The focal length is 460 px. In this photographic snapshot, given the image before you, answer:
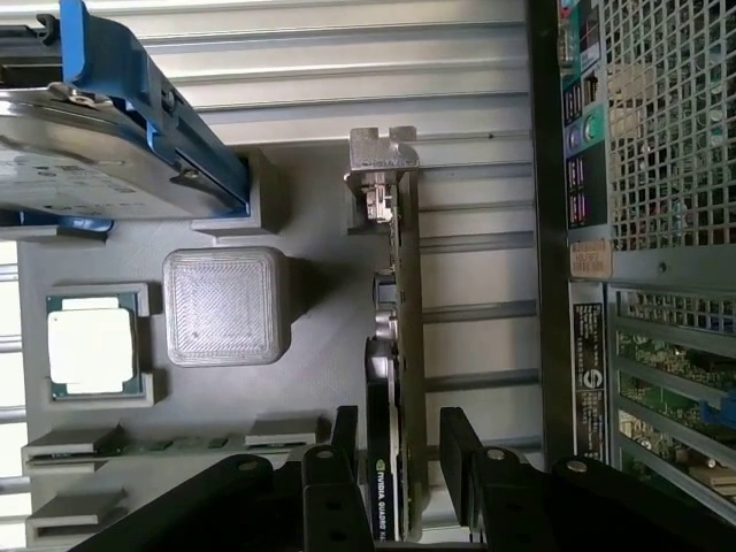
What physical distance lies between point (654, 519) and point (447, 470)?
0.065 m

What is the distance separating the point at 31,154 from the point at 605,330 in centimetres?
25.5

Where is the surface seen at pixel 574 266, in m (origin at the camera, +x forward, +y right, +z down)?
(0.230, 0.105, -0.007)

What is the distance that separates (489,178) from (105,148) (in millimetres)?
193

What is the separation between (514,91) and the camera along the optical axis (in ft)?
0.830

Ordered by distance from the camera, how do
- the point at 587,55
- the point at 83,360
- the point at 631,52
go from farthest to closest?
the point at 83,360, the point at 587,55, the point at 631,52

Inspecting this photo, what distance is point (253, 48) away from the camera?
25.0cm

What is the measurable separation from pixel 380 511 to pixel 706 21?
20.2 centimetres

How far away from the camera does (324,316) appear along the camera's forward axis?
24.7 cm

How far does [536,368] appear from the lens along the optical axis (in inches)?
10.16

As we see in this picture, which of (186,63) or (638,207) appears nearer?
(638,207)

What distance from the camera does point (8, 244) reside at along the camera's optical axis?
0.811 ft

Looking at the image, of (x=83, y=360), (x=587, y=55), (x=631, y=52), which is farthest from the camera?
(x=83, y=360)

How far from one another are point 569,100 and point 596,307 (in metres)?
0.107

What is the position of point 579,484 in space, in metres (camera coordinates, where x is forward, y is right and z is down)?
(0.101, 0.047, 0.046)

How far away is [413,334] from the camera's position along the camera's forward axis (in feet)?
0.809

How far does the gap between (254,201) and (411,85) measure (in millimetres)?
114

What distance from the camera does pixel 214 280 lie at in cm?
10.8

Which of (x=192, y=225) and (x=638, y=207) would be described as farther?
(x=192, y=225)

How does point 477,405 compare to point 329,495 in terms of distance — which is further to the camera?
point 477,405

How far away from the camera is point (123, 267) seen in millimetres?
242

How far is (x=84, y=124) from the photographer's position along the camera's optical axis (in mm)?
108

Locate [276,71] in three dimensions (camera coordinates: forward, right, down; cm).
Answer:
(25.0, -5.1, -11.6)
